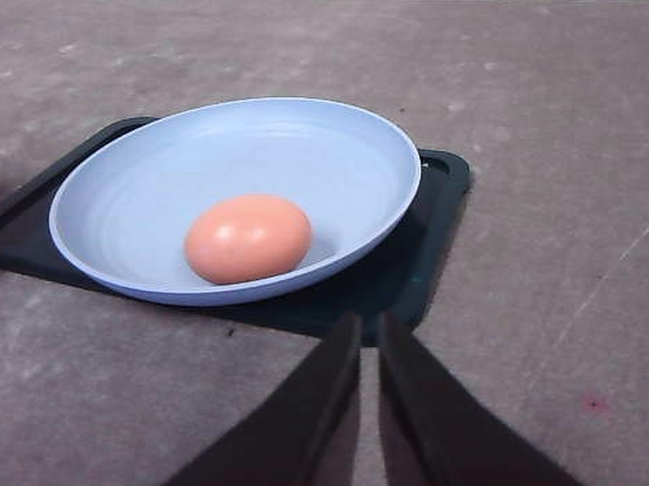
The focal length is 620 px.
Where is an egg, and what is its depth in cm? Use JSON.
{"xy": [252, 236], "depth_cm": 28.7}
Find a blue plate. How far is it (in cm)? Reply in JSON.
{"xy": [124, 210], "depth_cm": 36.0}
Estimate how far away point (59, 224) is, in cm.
32.3
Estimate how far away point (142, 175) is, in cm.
38.6
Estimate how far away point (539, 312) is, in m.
0.292
